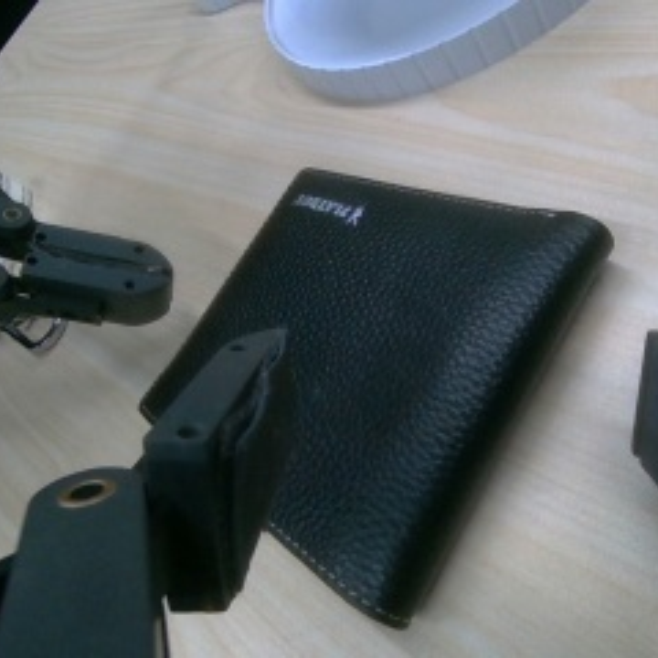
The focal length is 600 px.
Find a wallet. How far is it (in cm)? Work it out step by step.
Position in the image: (420, 286)
Opposite edges: (269, 525), (445, 196)
Size in the image = √((445 − 269)² + (525 − 196)²) = 373 px
Real size ≈ 9.7 cm
Distance from the camera = focal length × real size / size in the image = 600 × 9.7 / 373 = 15.6 cm
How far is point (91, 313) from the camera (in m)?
0.181
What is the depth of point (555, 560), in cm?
12.6
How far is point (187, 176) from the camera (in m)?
0.258
